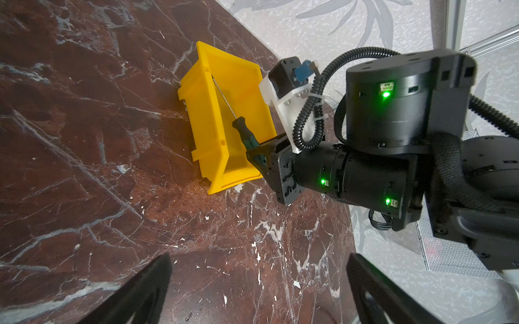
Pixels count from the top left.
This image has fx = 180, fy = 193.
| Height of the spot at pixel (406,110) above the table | 9.9 inches |
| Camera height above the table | 10.0 inches |
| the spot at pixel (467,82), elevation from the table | 11.1 inches |
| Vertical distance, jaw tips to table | 7.1 inches |
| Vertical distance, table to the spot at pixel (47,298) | 0.0 inches |
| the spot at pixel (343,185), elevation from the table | 7.5 inches |
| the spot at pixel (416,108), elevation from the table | 10.1 inches |
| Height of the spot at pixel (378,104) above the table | 9.3 inches |
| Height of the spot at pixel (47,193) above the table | 0.0 inches |
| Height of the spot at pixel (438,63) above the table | 10.7 inches |
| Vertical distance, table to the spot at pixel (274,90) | 5.7 inches |
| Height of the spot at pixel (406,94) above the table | 10.0 inches |
